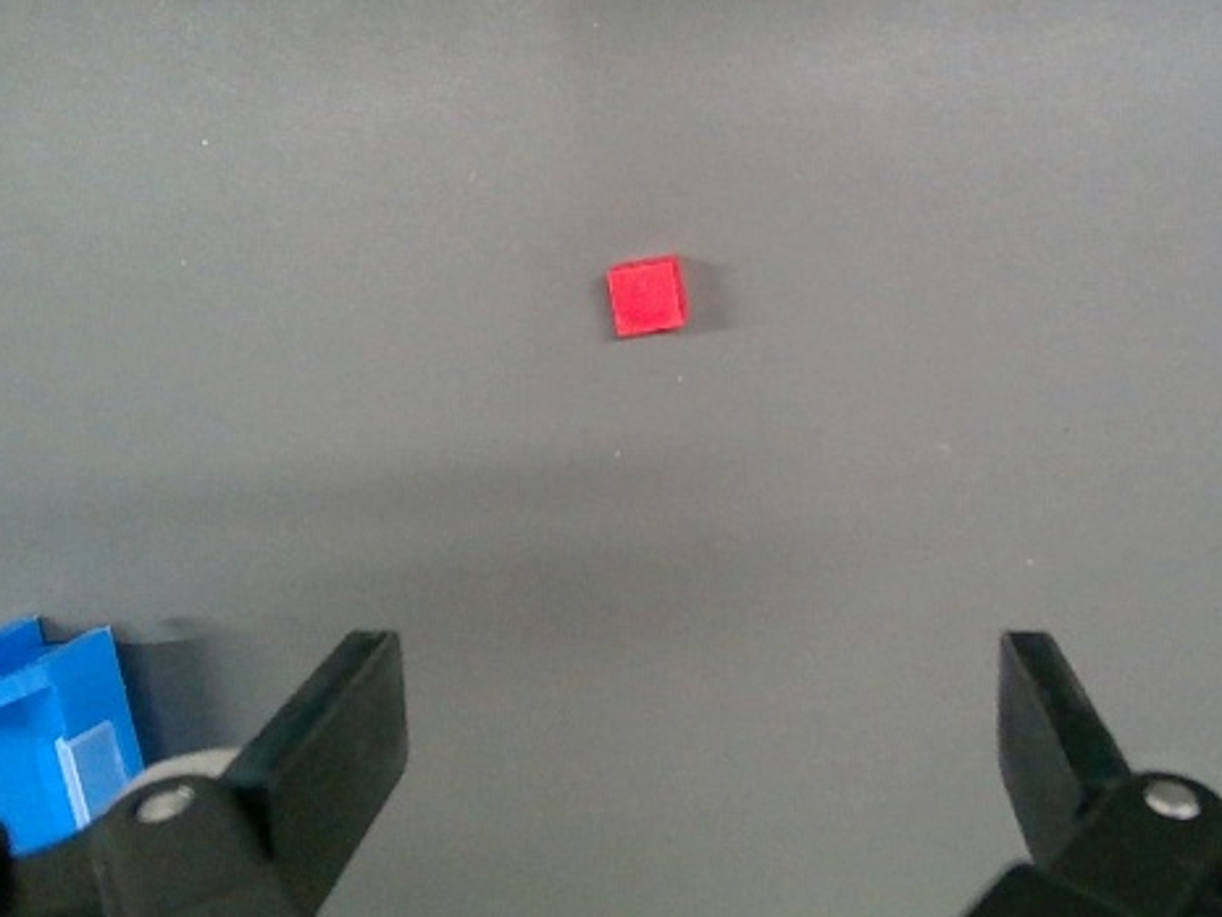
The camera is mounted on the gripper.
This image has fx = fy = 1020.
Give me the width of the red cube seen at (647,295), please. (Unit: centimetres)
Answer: 4.1 cm
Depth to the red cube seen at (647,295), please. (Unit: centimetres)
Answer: 55.8 cm
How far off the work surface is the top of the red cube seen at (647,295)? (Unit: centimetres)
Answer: 2.7 cm
